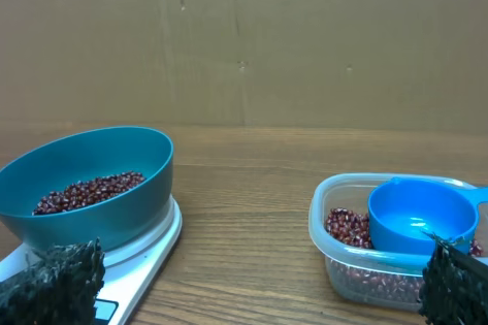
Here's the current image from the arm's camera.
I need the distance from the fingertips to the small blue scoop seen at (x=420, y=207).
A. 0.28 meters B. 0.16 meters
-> A.
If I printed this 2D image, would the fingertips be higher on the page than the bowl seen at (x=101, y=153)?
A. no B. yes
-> A.
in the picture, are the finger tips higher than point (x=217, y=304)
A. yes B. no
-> A.
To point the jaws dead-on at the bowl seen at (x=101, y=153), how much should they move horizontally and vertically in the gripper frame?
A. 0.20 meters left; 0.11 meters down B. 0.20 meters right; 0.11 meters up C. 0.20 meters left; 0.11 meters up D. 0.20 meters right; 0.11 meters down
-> A.
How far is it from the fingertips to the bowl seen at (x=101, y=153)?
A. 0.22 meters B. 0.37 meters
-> B.
